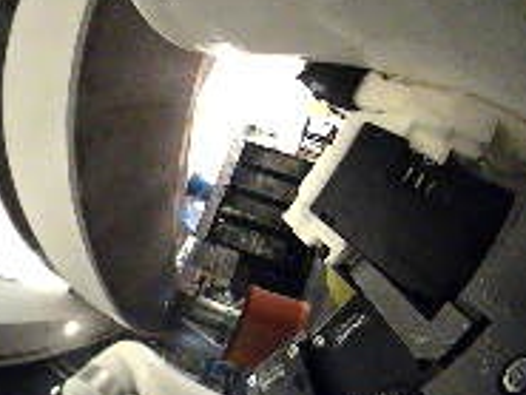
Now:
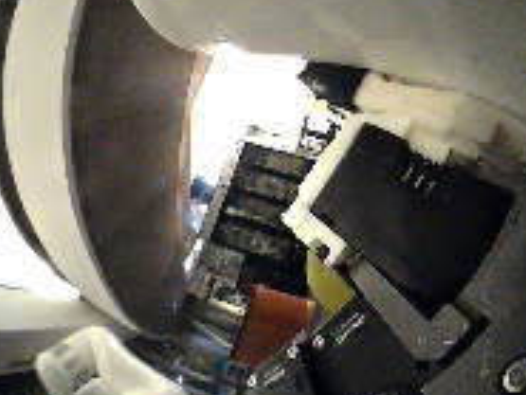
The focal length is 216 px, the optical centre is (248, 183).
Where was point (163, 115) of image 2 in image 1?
[163, 113]
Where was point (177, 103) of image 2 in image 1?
[177, 102]
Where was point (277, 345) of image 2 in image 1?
[273, 344]
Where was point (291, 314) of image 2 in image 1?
[286, 314]
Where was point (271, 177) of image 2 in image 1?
[269, 178]
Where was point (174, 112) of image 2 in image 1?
[174, 110]
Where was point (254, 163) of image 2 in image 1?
[253, 163]
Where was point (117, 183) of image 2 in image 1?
[117, 178]
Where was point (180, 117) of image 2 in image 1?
[180, 116]
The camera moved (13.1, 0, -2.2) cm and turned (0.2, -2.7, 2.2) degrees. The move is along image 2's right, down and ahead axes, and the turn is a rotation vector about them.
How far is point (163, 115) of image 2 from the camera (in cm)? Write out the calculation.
Match in image 1: (163, 113)
Lens distortion: too large to triangulate
Depth ≈ 213.6 cm
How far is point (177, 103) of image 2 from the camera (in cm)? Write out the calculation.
Match in image 1: (177, 102)
Lens distortion: small
With the camera's turn undone = (177, 102) rotated by (-0.2, 2.7, -2.2) degrees = (185, 107)
Parallax in x = 185 - 177 = 8 px, too small to triangulate
Depth ≈ 228.5 cm
